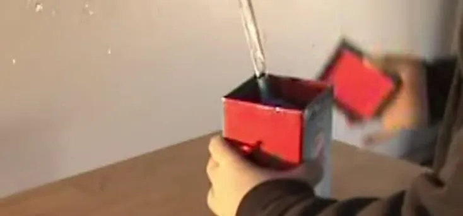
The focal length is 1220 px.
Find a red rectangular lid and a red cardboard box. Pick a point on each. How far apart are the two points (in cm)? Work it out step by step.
Red rectangular lid: at (357, 83), depth ≈ 176.9 cm
Red cardboard box: at (282, 124), depth ≈ 111.6 cm
Offset across the image ≈ 14.6 cm
Depth offset = 176.9 - 111.6 = 65.3 cm
Total distance = √(offset across the image² + depth offset²) = √(14.6² + 65.3²) = 66.9 cm
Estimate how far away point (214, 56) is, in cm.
158.8
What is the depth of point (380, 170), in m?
1.322
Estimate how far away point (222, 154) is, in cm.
113.7
